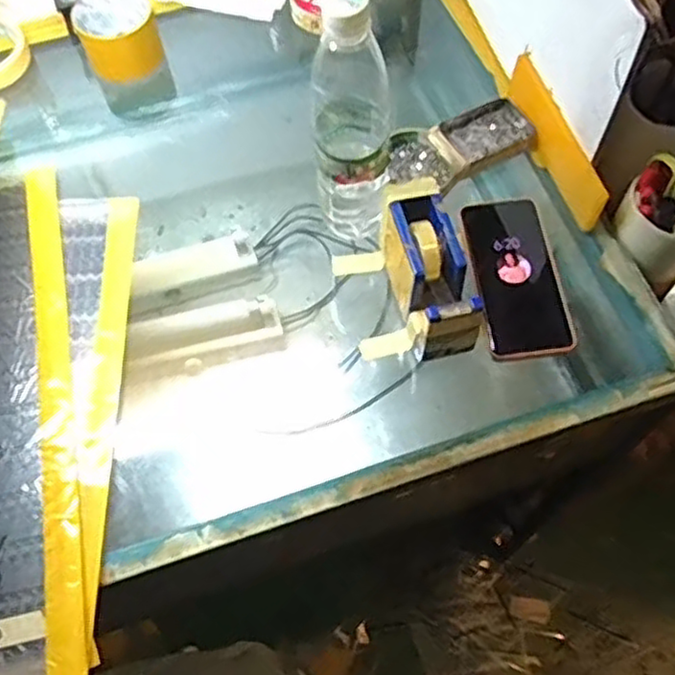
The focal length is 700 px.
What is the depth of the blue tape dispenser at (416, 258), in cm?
59.3
